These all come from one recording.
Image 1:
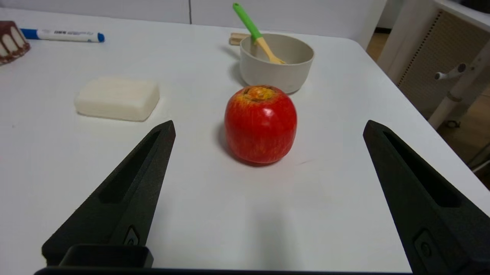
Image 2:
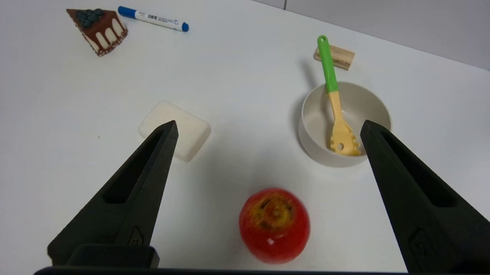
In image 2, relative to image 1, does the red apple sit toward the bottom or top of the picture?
bottom
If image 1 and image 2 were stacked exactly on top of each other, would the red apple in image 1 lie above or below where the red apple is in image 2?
above
